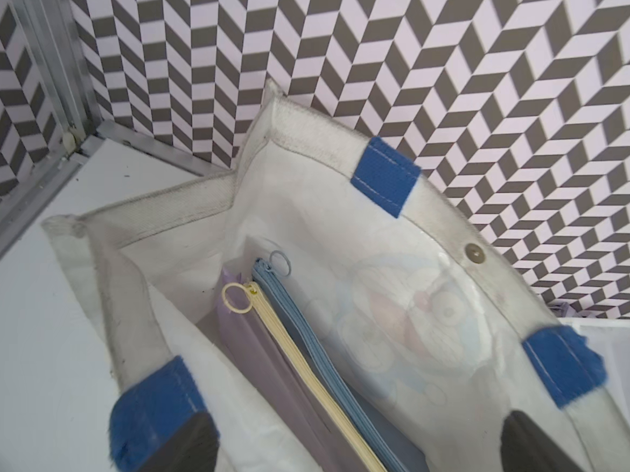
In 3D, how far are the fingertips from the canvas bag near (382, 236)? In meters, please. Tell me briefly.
Approximately 0.160 meters.

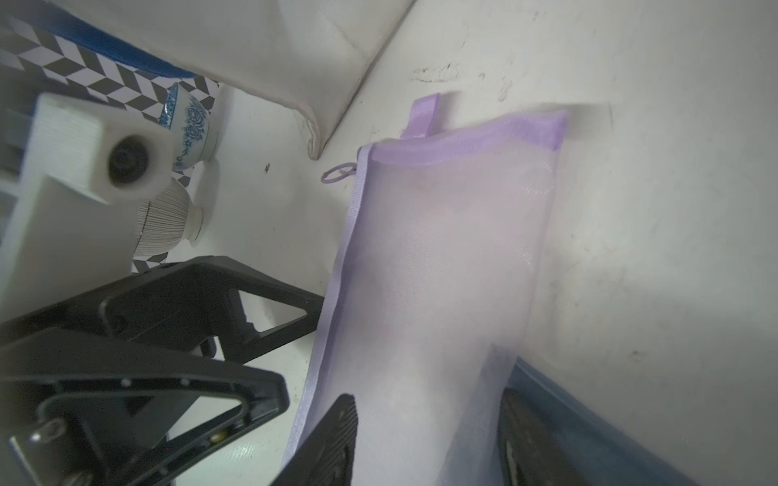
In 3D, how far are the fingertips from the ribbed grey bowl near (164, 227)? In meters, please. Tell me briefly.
Approximately 0.401 meters.

